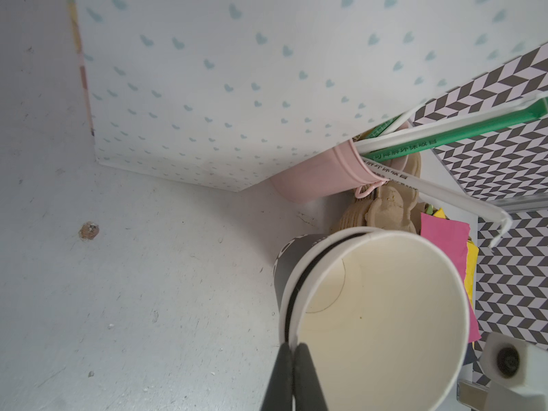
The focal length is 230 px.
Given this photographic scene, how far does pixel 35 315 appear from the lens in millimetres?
153

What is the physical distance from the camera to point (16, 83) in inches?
6.70

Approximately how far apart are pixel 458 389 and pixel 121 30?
727mm

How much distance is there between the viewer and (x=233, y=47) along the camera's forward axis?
7.5cm

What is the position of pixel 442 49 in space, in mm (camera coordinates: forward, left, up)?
(72, -53, 45)

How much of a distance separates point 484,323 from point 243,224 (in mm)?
806

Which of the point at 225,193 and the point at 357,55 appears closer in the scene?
the point at 357,55

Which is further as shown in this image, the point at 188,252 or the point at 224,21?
the point at 188,252

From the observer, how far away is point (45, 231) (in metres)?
0.16

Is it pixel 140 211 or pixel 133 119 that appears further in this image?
pixel 140 211

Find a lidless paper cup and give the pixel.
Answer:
[378, 320]

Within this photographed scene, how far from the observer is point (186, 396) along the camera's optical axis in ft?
0.62

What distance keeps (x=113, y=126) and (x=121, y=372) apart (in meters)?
0.16

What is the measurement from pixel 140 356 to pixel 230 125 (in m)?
0.18

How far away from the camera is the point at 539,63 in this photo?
1.152ft

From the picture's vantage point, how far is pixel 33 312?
0.15 metres

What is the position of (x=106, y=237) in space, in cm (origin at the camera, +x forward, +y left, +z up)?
(18.0, 12.6, -2.4)

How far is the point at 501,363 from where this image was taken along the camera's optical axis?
0.15m
